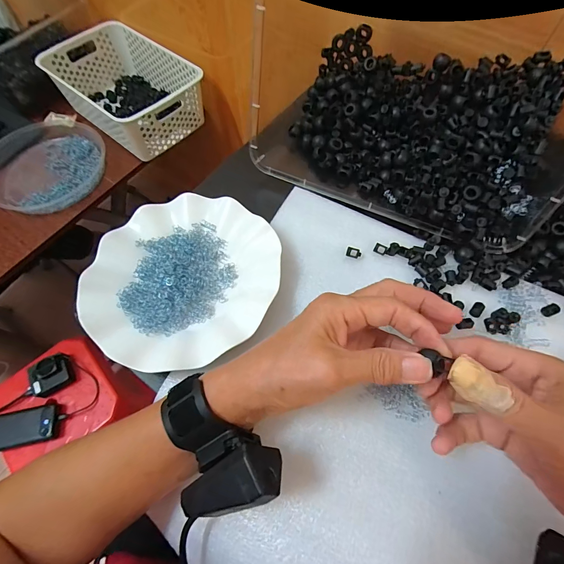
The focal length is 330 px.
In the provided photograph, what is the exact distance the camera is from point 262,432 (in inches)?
10.08

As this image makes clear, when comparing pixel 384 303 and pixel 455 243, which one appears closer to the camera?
pixel 384 303

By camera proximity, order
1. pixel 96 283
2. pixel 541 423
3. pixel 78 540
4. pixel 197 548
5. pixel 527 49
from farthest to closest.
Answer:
1. pixel 527 49
2. pixel 96 283
3. pixel 197 548
4. pixel 78 540
5. pixel 541 423

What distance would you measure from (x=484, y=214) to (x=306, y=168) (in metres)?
0.201

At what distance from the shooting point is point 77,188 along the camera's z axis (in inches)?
25.41

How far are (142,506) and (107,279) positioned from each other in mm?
196

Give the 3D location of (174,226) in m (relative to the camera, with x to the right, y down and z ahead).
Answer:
(-0.114, -0.059, 0.347)

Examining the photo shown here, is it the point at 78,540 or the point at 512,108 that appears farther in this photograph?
the point at 512,108

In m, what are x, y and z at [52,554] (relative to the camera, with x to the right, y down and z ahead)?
(-0.162, 0.192, 0.232)

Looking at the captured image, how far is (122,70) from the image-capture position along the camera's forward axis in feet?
2.633

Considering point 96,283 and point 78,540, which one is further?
point 96,283

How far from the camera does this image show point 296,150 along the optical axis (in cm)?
40.5

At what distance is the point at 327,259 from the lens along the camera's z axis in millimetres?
335

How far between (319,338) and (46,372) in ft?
2.506

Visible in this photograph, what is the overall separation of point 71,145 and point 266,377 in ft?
2.481

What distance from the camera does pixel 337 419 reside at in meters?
0.267

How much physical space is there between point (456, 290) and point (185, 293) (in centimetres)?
25.8

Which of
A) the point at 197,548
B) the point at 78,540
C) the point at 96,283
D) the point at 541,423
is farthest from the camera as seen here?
the point at 96,283

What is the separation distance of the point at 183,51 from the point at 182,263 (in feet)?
1.944

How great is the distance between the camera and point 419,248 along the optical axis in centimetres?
33.7

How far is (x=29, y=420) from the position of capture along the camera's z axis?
702 mm

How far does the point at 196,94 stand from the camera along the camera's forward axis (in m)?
0.674

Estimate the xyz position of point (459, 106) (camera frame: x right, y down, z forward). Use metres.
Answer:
(0.184, -0.182, 0.340)
